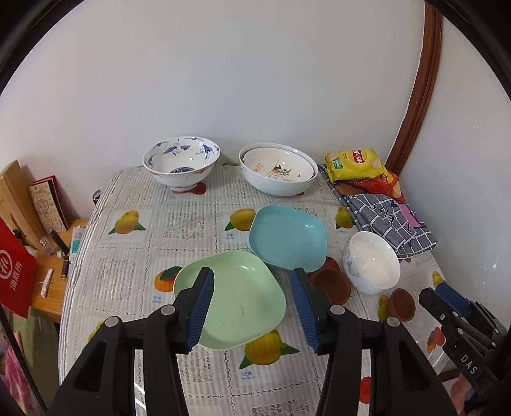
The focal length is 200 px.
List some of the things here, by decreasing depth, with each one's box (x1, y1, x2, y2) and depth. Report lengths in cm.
1. white bowl: [243, 147, 314, 182]; 52.7 cm
2. red chip bag: [346, 171, 405, 202]; 48.6 cm
3. yellow chip bag: [325, 148, 388, 182]; 47.5 cm
4. white bowl: [142, 136, 220, 192]; 46.8 cm
5. checkered cloth: [318, 165, 438, 259]; 42.0 cm
6. white bowl: [239, 143, 318, 196]; 40.4 cm
7. blue plate: [249, 205, 327, 273]; 36.9 cm
8. white bowl: [343, 231, 400, 294]; 33.0 cm
9. brown clay cup: [313, 267, 351, 305]; 29.9 cm
10. brown clay cup: [388, 288, 416, 322]; 27.3 cm
11. light green plate: [174, 250, 286, 350]; 27.0 cm

